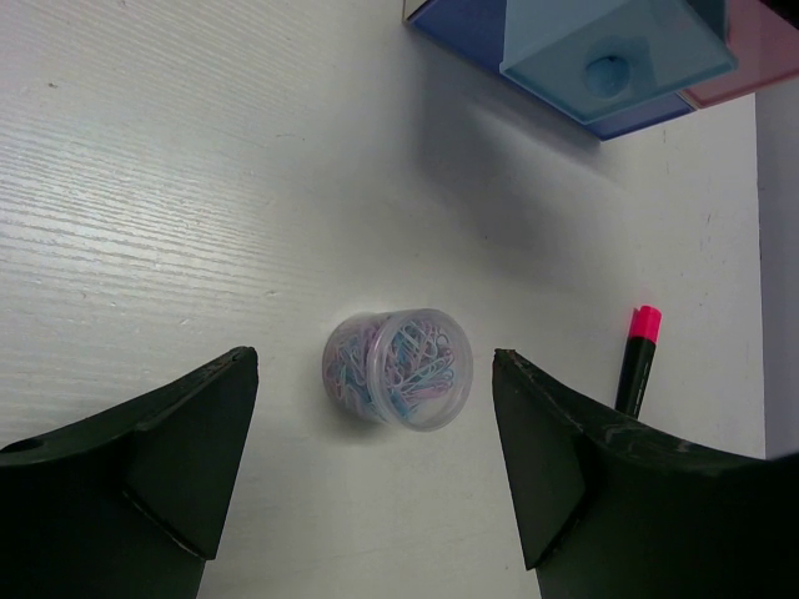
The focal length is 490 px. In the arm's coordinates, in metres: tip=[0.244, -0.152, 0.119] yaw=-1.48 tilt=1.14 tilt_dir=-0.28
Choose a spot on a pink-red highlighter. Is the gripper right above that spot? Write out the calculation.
Pink-red highlighter: at (642, 340)
Going straight down, the gripper lands at: (238, 361)
Gap right in the picture ≈ 0.358 m
Gap up in the picture ≈ 0.021 m
Picture right, in the arm's axes = (cos(yaw), sin(yaw)) = (cos(-1.48), sin(-1.48)) = (0.091, -0.996)
Picture up, in the arm's axes = (-sin(yaw), cos(yaw)) = (0.996, 0.091)
Move = gap right * picture right + gap up * picture up = 0.358 * (0.091, -0.996) + 0.021 * (0.996, 0.091) = (0.053, -0.355) m
New position = tip + move = (0.244, -0.152) + (0.053, -0.355) = (0.297, -0.507) m
Length of the move = sqrt(0.053^2 + (-0.355)^2) = 0.359 m
Lined up (within 0.02 m)? 0.359 >= 0.02, so no
